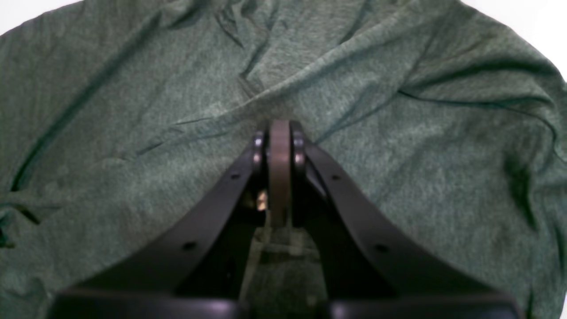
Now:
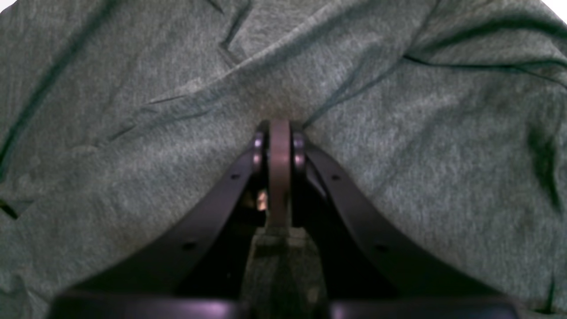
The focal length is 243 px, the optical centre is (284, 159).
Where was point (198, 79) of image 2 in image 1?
[218, 103]
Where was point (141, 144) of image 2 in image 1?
[166, 159]
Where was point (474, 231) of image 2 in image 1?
[458, 244]
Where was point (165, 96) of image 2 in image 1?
[191, 118]
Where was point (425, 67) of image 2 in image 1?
[415, 100]
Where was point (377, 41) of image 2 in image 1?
[375, 80]
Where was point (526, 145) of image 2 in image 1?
[502, 170]
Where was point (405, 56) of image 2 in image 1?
[398, 91]
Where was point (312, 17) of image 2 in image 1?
[322, 59]
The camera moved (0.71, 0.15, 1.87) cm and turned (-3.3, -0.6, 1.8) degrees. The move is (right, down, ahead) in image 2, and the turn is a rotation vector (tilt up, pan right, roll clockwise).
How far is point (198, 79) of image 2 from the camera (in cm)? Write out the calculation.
Same point in image 1: (218, 103)
Lens distortion: small
Without the rotation = (218, 103) rotated by (3.3, 0.6, -1.8) degrees = (218, 90)
Shift in x = 218 - 198 = 20 px
Pixels from centre = 218 - 284 = -66 px
Depth = (focal length × move right - pixels from centre × move ahead) / shift = (243 × 0.71 - (-66) × 1.87) / 20 = (172.53 - (-123.42)) / 20 = 295.95 / 20 = 14.8 cm
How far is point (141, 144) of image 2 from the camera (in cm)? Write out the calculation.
Same point in image 1: (166, 159)
Lens distortion: small
Without the rotation = (166, 159) rotated by (3.3, 0.6, -1.8) degrees = (169, 149)
Shift in x = 169 - 141 = 28 px
Pixels from centre = 169 - 284 = -115 px
Depth = (focal length × move right - pixels from centre × move ahead) / shift = (243 × 0.71 - (-115) × 1.87) / 28 = (172.53 - (-215.05)) / 28 = 387.58 / 28 = 13.8 cm
